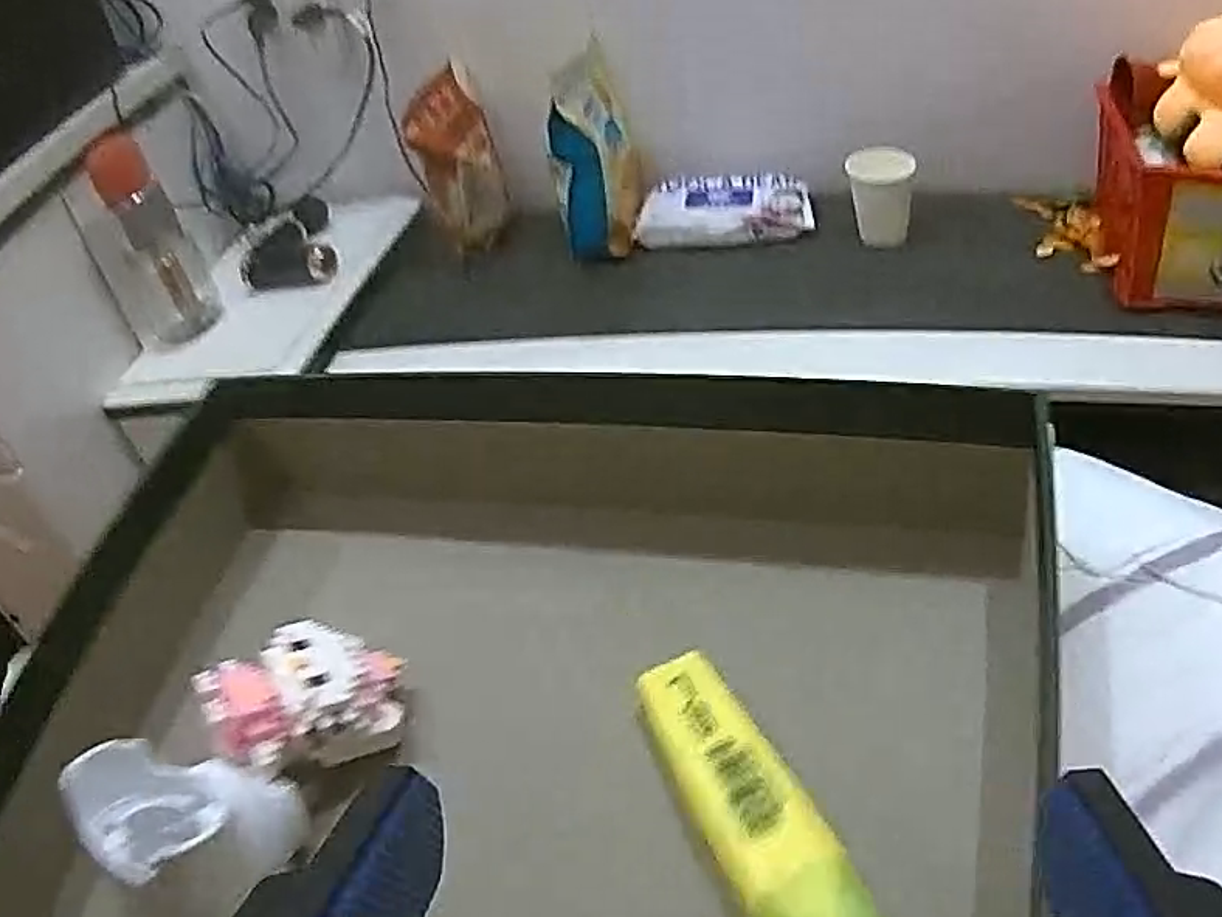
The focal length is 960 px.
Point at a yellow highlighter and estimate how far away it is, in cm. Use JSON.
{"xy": [765, 833], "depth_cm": 21.4}
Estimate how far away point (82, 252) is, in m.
0.896
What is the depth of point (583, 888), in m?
0.227
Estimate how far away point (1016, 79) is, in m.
0.943
